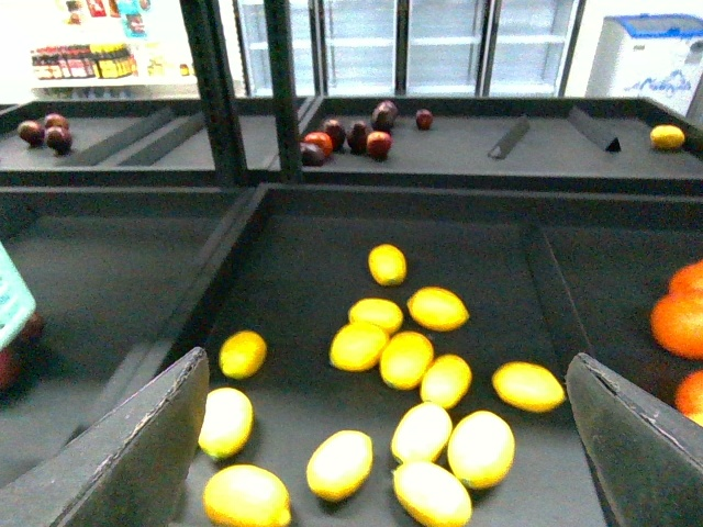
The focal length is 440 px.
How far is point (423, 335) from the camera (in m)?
0.683
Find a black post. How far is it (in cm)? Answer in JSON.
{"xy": [215, 66], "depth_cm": 86.8}
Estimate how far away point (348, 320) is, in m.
0.712
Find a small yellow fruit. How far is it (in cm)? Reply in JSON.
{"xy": [341, 463], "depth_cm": 45.8}
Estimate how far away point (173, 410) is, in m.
0.082
